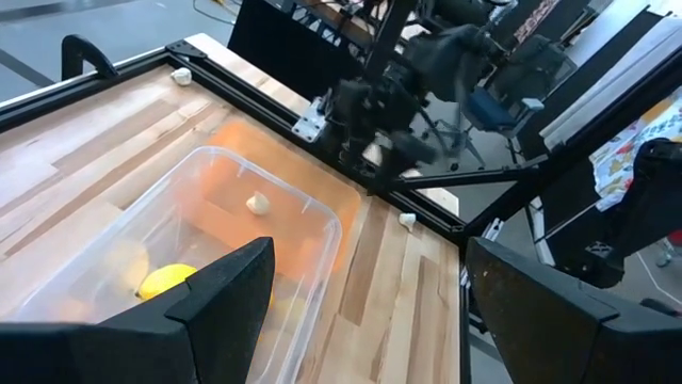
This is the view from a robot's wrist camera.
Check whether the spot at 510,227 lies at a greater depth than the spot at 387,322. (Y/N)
Y
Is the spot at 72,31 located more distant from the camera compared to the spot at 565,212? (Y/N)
N
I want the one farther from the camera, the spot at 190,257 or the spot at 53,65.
the spot at 53,65
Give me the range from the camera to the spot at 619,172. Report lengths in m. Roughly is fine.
2.6 meters
